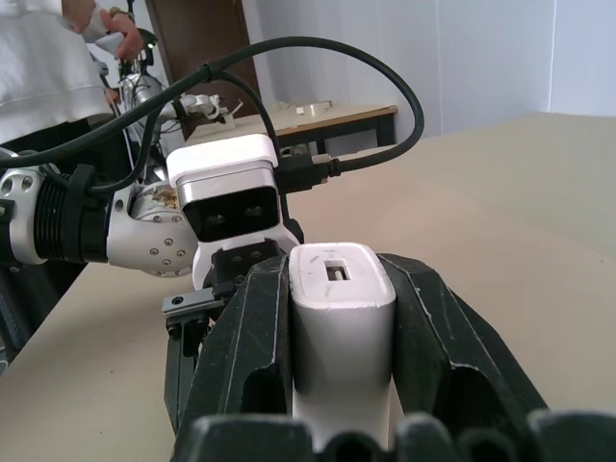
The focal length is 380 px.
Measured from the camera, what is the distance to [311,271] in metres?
0.085

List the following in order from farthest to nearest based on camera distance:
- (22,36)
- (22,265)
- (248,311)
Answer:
(22,36), (22,265), (248,311)

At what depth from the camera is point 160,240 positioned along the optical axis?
25.7cm

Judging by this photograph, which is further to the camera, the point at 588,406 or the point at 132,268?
the point at 132,268

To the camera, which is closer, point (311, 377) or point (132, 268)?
point (311, 377)

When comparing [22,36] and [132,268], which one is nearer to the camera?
[132,268]

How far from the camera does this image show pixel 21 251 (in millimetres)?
238

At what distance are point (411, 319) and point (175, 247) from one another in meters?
0.220

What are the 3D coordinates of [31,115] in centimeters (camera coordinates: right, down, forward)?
(-61.9, -26.0, 85.8)

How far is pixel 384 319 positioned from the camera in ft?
0.243

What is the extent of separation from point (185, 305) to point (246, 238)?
1.81 inches

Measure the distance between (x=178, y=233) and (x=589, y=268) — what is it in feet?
0.959

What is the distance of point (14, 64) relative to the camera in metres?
0.826

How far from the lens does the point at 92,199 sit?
247 mm

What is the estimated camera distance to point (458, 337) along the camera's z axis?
62 mm

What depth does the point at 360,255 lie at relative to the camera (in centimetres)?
9.1

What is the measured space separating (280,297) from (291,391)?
0.017m

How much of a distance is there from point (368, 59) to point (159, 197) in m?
0.163

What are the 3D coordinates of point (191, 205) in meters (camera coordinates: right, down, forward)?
(-0.049, -0.011, 0.165)

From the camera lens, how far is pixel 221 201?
0.167m

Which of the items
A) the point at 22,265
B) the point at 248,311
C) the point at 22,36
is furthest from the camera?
the point at 22,36

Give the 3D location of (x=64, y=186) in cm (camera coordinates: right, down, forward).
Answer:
(-15.4, -2.8, 24.3)

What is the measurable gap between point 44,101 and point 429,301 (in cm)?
106.9
